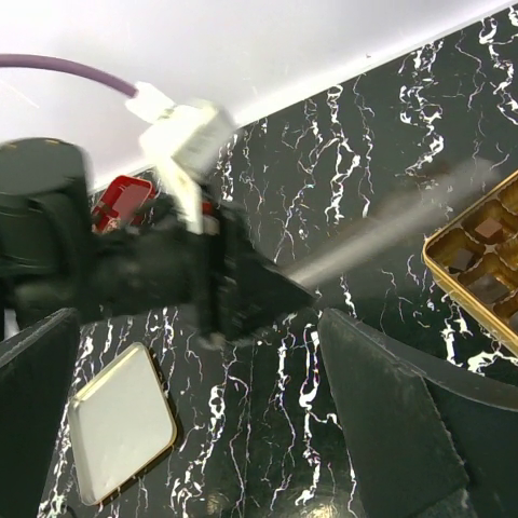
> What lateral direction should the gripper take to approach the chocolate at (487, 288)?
right
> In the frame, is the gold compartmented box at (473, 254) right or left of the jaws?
right
